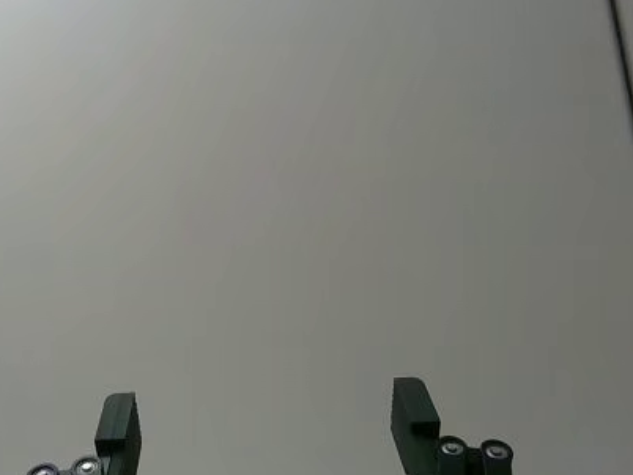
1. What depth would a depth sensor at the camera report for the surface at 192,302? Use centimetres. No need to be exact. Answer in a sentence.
The surface at 192,302 has a depth from the camera of 48 cm.
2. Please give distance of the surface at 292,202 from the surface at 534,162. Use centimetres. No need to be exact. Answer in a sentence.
The straight-line distance between the surface at 292,202 and the surface at 534,162 is 15 cm.
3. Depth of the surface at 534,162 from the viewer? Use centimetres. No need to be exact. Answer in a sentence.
The estimated depth of the surface at 534,162 from the camera is 36 cm.
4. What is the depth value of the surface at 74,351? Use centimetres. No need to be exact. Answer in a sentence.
The distance from the camera to the surface at 74,351 is 54 cm.
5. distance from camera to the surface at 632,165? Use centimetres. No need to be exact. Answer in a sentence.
The estimated depth of the surface at 632,165 from the camera is 34 cm.
